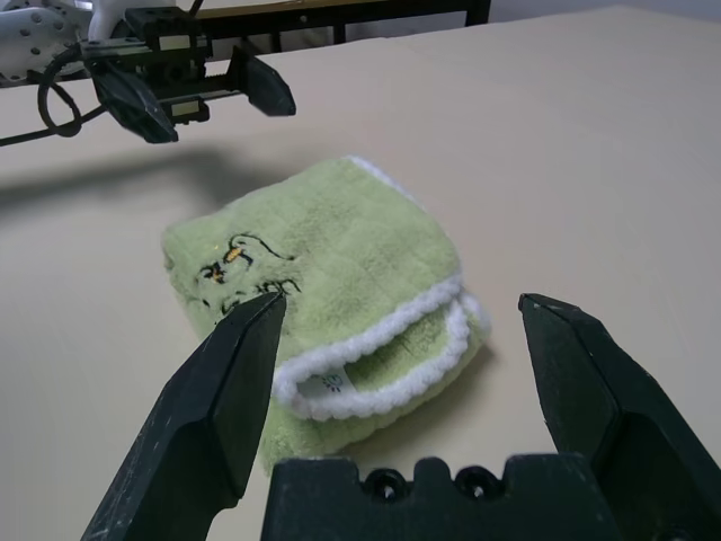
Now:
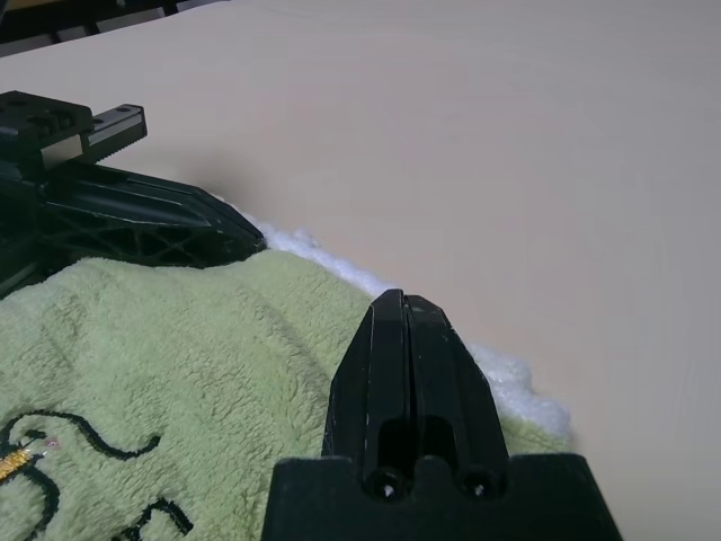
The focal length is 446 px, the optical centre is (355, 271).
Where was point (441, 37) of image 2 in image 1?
[539, 114]
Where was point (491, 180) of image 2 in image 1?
[521, 224]
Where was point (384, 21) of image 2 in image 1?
[501, 92]
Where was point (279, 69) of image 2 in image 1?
[408, 114]
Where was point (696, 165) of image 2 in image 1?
[676, 250]
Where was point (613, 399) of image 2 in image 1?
[526, 350]
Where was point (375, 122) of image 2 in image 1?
[461, 168]
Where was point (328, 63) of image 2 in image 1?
[445, 117]
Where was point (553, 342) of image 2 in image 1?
[508, 316]
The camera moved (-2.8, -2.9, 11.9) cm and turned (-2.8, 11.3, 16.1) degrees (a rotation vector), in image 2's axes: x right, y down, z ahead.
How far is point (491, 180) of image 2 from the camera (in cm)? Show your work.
In image 1: (521, 224)
Lens distortion: small
With the camera's turn undone = (521, 224) rotated by (2.8, -11.3, -16.1) degrees = (407, 174)
Disparity in x = 407 - 491 = -84 px
Pixels from centre = 407 - 355 = 52 px
Depth = (focal length * move right - pixels from centre * move ahead) / disparity = (446 * (-2.8) - 52 * 11.9) / (-84) = (-1248.8 - 618.8) / (-84) = -1867.6 / (-84) = 22.2 cm
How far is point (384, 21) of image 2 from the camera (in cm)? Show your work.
In image 1: (501, 92)
Lens distortion: small
With the camera's turn undone = (501, 92) rotated by (2.8, -11.3, -16.1) degrees = (355, 51)
Disparity in y = 51 - 21 = 30 px
Pixels from centre = 51 - 271 = -220 px
Depth = (focal length * move down - pixels from centre * move ahead) / disparity = (446 * (-2.9) - (-220) * 11.9) / 30 = (-1293.4 - (-2618)) / 30 = 1324.6 / 30 = 44.2 cm
